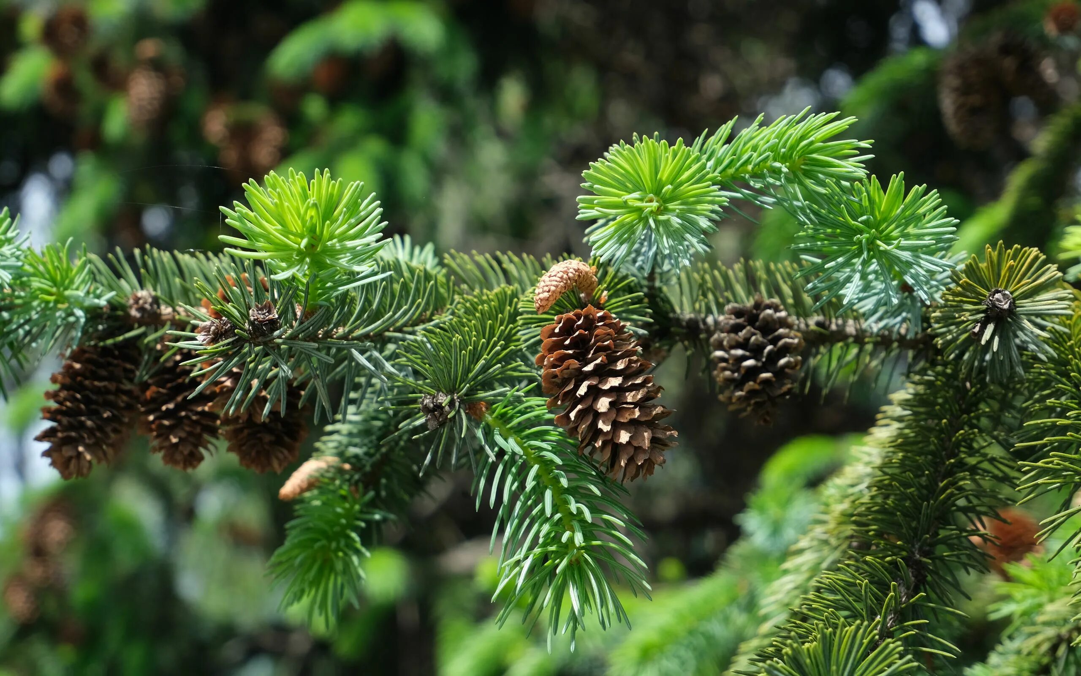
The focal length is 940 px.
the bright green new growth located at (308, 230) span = 0.050 meters
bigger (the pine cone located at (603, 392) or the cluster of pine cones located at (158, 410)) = The cluster of pine cones
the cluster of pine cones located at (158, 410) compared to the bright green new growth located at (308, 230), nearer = The bright green new growth
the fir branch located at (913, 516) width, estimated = 0.049 meters
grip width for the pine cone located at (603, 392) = 0.035 meters
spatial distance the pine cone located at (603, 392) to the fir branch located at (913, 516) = 0.129 meters
